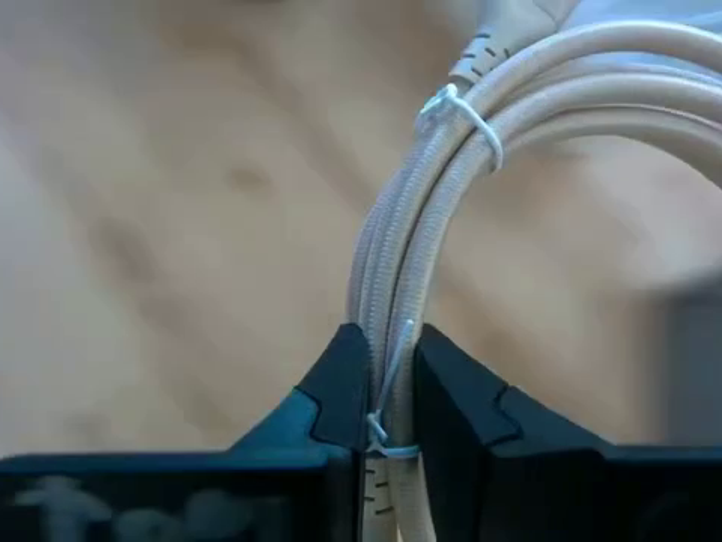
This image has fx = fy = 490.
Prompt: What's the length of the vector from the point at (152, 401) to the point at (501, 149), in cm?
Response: 18.0 cm.

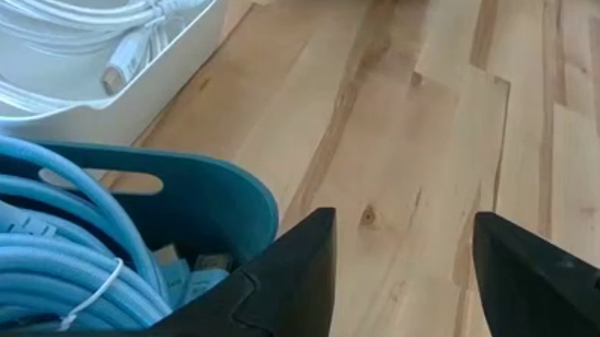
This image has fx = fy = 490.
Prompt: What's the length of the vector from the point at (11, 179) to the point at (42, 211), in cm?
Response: 1.7 cm.

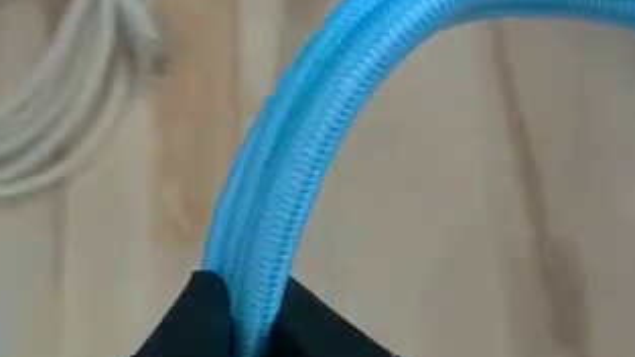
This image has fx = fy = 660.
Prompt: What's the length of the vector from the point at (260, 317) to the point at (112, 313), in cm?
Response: 19.2 cm.

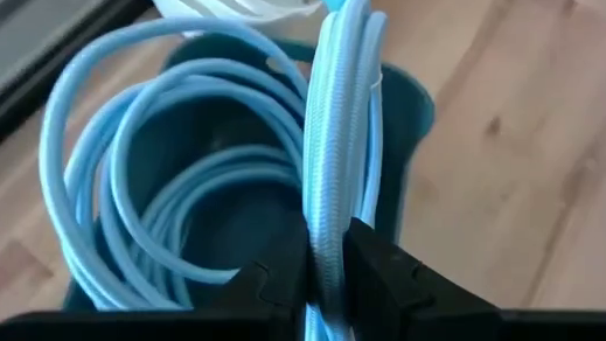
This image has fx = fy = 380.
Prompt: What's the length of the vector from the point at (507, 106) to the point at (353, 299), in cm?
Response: 26.6 cm.

